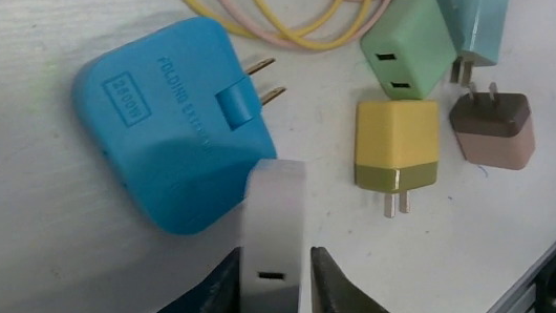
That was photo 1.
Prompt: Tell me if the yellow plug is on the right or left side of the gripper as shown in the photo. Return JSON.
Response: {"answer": "right"}

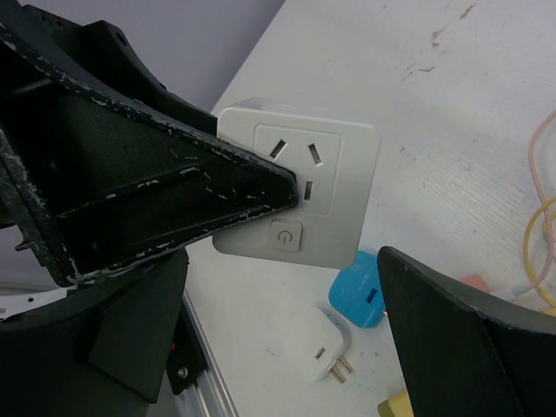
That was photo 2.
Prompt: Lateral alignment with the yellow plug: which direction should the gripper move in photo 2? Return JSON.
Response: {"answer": "right"}

